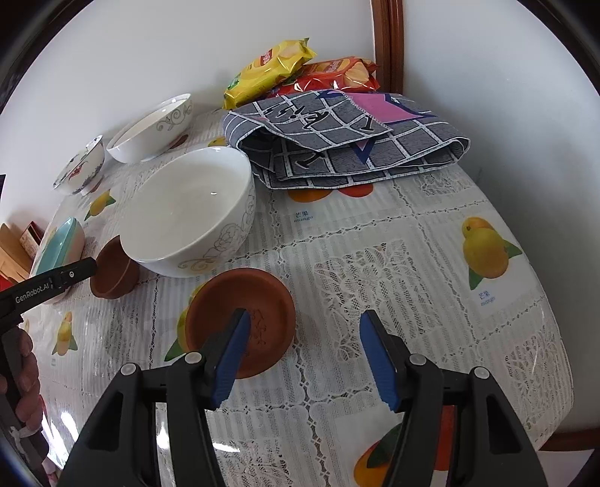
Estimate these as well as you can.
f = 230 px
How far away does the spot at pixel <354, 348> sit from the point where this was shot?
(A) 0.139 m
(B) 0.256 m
A
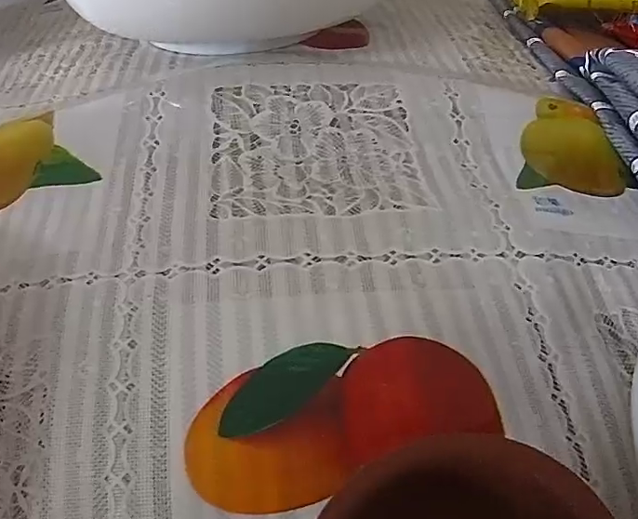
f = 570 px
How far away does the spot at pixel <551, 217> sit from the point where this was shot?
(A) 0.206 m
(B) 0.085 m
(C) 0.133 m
A
